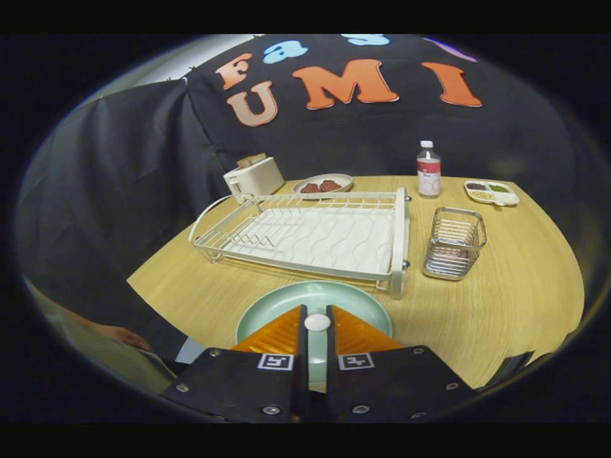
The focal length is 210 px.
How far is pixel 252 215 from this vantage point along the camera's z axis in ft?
2.099

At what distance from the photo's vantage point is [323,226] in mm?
484

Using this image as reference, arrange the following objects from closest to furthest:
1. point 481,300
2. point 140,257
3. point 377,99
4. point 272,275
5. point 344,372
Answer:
point 344,372
point 481,300
point 272,275
point 377,99
point 140,257

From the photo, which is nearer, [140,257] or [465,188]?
[465,188]

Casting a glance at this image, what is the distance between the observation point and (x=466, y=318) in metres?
0.195

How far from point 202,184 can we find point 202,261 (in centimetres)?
72.8

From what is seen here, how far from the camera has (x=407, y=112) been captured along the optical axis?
52.8cm

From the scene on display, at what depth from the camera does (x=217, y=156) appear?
3.354ft

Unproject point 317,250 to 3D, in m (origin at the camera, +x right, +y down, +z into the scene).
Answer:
(0.024, 0.050, 0.415)

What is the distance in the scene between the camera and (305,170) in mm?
853

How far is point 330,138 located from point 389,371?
800 mm

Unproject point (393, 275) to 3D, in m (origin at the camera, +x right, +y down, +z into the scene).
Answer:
(0.103, 0.062, 0.225)

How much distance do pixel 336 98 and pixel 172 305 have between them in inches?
33.69

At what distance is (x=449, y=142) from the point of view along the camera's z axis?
20.34 inches

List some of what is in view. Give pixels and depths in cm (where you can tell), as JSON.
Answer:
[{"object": "white toaster", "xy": [254, 177], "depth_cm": 67.6}, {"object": "plastic bottle", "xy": [428, 168], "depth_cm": 41.9}, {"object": "metal wire basket", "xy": [455, 243]}, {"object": "wooden table", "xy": [508, 305]}, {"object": "pale green plate", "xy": [314, 299], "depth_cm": 28.7}, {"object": "divided snack tray", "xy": [491, 193]}]

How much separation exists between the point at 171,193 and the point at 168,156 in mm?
238

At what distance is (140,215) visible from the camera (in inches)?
32.39

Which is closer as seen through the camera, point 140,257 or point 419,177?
point 419,177
